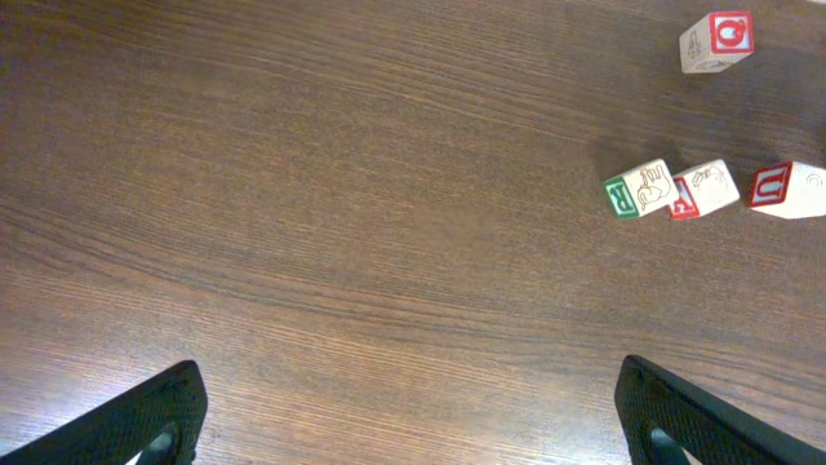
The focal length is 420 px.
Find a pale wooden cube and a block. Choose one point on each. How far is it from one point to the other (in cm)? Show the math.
Pale wooden cube: pixel (704, 182), depth: about 28.0 cm
Block: pixel (718, 40), depth: about 28.5 cm
Difference in the image plane: about 10.0 cm
Depth difference = 28.5 - 28.0 = 0.5 cm
Straight-line distance = sqrt(difference in the image plane^2 + depth difference^2) = sqrt(10.0^2 + 0.5^2) = 10.0 cm
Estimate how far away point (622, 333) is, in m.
0.303
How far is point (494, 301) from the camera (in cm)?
30.1
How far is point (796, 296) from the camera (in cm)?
30.8
